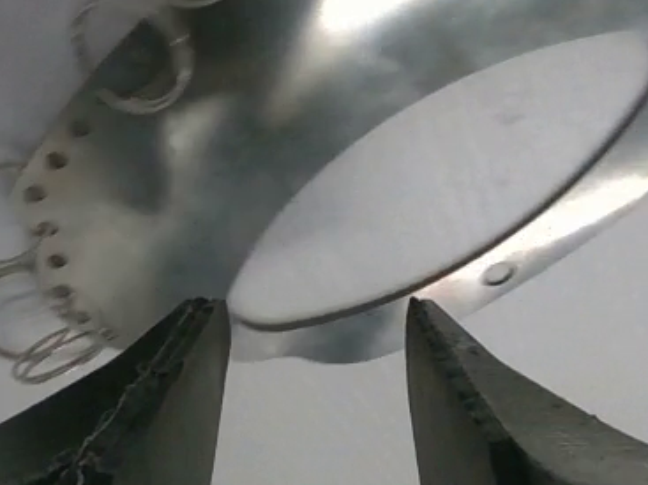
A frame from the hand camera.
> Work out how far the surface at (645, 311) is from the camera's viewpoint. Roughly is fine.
9 inches.
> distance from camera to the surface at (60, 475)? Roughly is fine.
3 inches.
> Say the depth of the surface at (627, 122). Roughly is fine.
7 inches.
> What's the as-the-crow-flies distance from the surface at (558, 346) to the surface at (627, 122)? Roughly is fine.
3 inches.
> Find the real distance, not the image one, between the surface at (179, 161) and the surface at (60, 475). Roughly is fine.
4 inches.
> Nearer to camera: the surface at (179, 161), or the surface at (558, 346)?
The surface at (179, 161).
